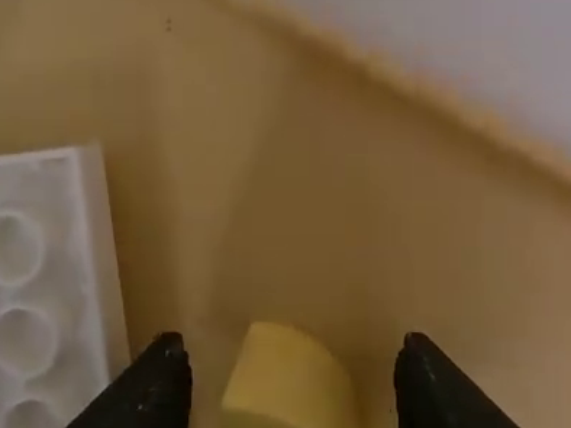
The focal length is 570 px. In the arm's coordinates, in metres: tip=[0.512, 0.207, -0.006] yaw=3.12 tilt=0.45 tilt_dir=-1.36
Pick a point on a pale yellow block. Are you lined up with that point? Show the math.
Pale yellow block: at (289, 417)
Going straight down, the gripper lands at: (290, 364)
Gap right in the image: about 0.002 m
Gap up in the image: about 0.000 m
Image right, in the arm's axes = (cos(yaw), sin(yaw)) = (cos(3.12), sin(3.12)) = (-1.000, 0.022)
Image up, in the arm's axes = (-sin(yaw), cos(yaw)) = (-0.022, -1.000)
Move = gap right * image right + gap up * image up = 0.002 * (-1.000, 0.022) + 0.000 * (-0.022, -1.000) = (-0.002, 0.000) m
New position = tip + move = (0.512, 0.207) + (-0.002, 0.000) = (0.510, 0.207) m
Length of the move = sqrt((-0.002)^2 + 0.000^2) = 0.002 m
Lined up (within 0.02 m)? 0.002 < 0.02, so yes
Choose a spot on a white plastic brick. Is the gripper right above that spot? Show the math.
White plastic brick: at (22, 299)
Going straight down, the gripper lands at: (290, 364)
Gap right in the image: about -0.043 m
Gap up in the image: about 0.011 m
Image right, in the arm's axes = (cos(yaw), sin(yaw)) = (cos(3.12), sin(3.12)) = (-1.000, 0.022)
Image up, in the arm's axes = (-sin(yaw), cos(yaw)) = (-0.022, -1.000)
Move = gap right * image right + gap up * image up = -0.043 * (-1.000, 0.022) + 0.011 * (-0.022, -1.000) = (0.043, -0.012) m
New position = tip + move = (0.512, 0.207) + (0.043, -0.012) = (0.555, 0.195) m
Length of the move = sqrt(0.043^2 + (-0.012)^2) = 0.045 m
Lined up (within 0.02 m)? 0.045 >= 0.02, so no
